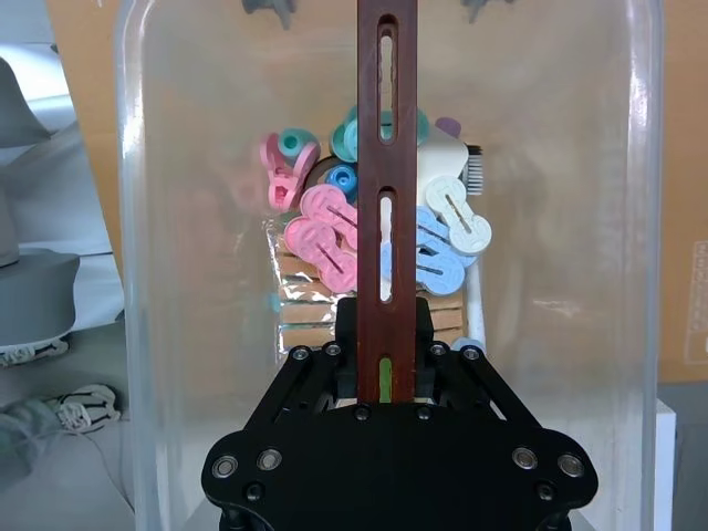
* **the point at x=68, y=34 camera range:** 39.6 cm
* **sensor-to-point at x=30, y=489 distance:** 118.6 cm
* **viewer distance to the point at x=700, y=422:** 96.6 cm
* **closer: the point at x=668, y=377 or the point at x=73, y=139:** The point at x=668, y=377
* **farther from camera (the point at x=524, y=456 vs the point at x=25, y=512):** The point at x=25, y=512
